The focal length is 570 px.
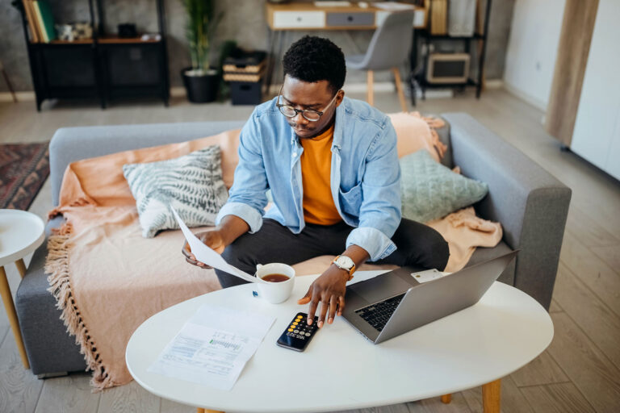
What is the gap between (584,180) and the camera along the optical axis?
3.31 m

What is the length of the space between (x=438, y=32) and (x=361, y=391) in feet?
14.0

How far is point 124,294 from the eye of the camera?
1764 millimetres

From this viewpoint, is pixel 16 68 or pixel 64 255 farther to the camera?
pixel 16 68

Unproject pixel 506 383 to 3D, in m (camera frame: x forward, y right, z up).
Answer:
(1.80, 0.62, -0.56)

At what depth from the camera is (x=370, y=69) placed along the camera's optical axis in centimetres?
401

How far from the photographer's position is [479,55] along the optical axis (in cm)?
510

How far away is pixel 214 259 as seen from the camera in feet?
4.12

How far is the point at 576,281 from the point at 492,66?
10.9 ft

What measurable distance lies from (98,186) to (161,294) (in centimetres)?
64

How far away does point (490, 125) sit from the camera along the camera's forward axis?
422 cm

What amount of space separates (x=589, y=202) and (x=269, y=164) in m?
2.09

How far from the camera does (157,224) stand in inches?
79.4

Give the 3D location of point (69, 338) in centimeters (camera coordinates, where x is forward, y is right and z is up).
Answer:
(176, -74, -41)

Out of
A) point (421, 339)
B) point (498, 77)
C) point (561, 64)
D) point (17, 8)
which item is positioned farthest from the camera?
point (498, 77)

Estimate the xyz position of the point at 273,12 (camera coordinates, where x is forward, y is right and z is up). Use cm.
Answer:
(434, -28, 148)

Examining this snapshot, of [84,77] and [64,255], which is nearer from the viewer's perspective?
[64,255]

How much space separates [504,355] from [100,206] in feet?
5.31

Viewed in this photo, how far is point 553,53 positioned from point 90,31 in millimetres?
3583

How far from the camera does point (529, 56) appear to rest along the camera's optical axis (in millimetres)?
4750

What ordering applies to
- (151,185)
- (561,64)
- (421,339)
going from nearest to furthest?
(421,339) < (151,185) < (561,64)

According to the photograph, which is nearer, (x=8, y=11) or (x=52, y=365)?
(x=52, y=365)

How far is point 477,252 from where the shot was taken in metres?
1.95
